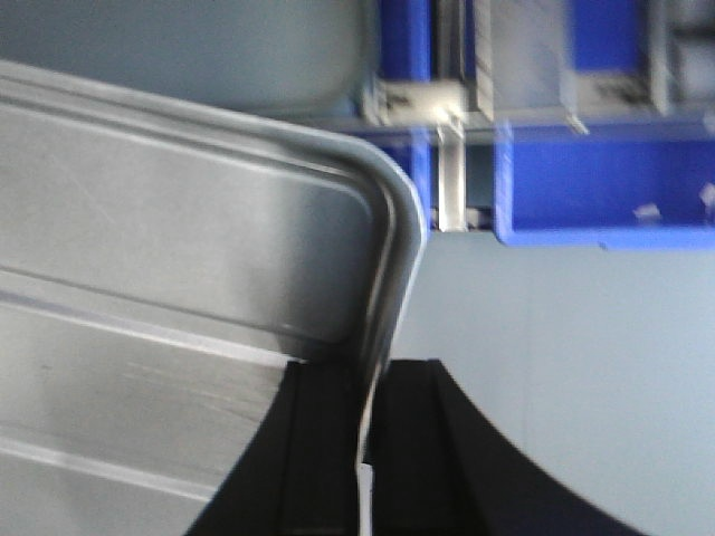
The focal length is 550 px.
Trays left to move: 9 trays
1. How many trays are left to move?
9 trays
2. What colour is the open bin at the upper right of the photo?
The bin is blue.
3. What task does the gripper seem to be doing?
It seems to be gripping a ridged metal tray by its rim, perhaps to move it.
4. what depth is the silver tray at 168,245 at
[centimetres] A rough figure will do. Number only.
13
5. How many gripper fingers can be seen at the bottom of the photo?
Two fingers
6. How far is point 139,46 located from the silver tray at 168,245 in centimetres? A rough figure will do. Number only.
21
